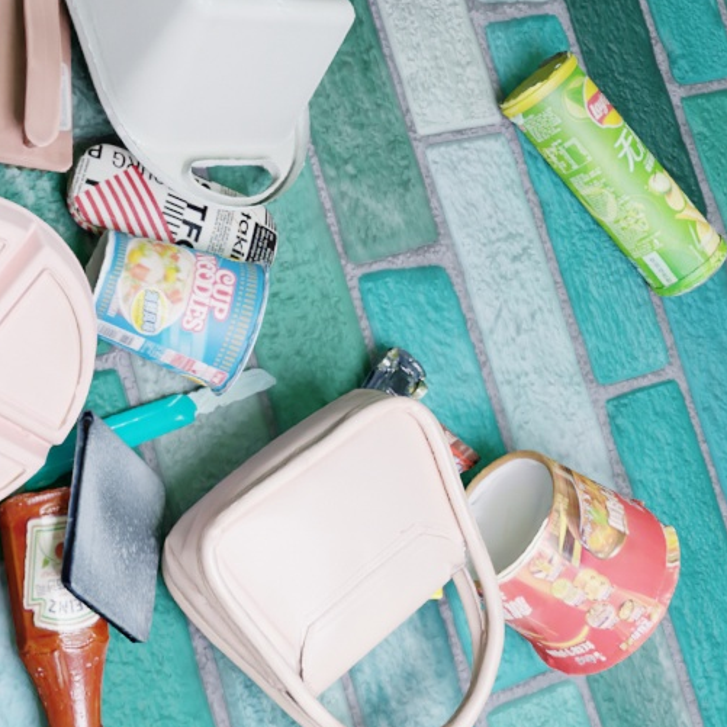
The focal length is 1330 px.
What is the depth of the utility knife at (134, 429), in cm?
90.3
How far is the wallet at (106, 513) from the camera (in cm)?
83.4
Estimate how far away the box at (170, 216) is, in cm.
93.4
